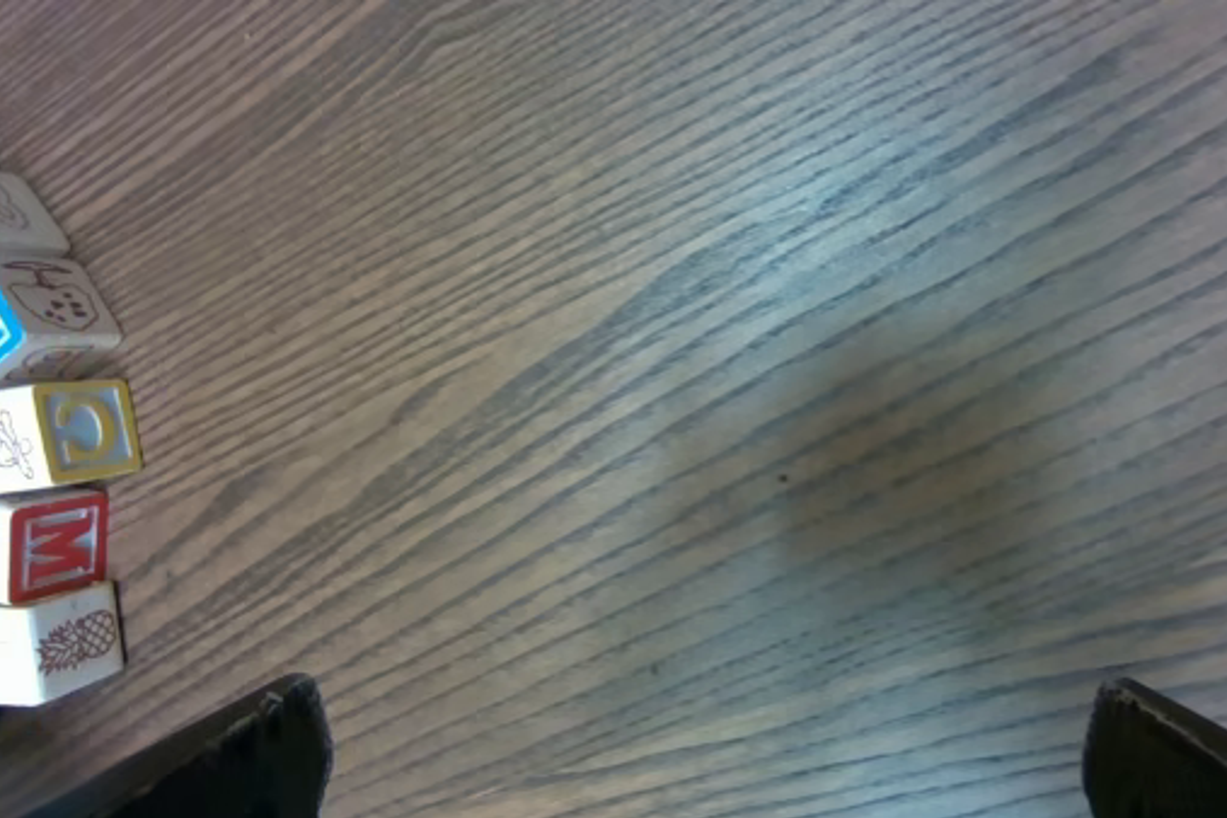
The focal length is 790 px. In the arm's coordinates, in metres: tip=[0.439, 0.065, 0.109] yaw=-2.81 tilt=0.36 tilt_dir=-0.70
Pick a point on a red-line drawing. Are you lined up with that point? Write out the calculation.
Red-line drawing: at (83, 640)
Spot straight below the gripper: (787, 514)
Error right in the picture ≈ -0.221 m
Error up in the picture ≈ -0.051 m
Picture right, in the arm's axes = (cos(yaw), sin(yaw)) = (cos(-2.81), sin(-2.81)) = (-0.946, -0.326)
Picture up, in the arm's axes = (-sin(yaw), cos(yaw)) = (0.326, -0.946)
Move = error right × picture right + error up × picture up = -0.221 × (-0.946, -0.326) + (-0.051) × (0.326, -0.946) = (0.192, 0.120) m
Target = tip + move = (0.439, 0.065) + (0.192, 0.120) = (0.631, 0.185) m
Distance to move = √(0.192² + 0.120²) = 0.226 m
Lined up (within 0.02 m)? 0.226 ≥ 0.02, so no
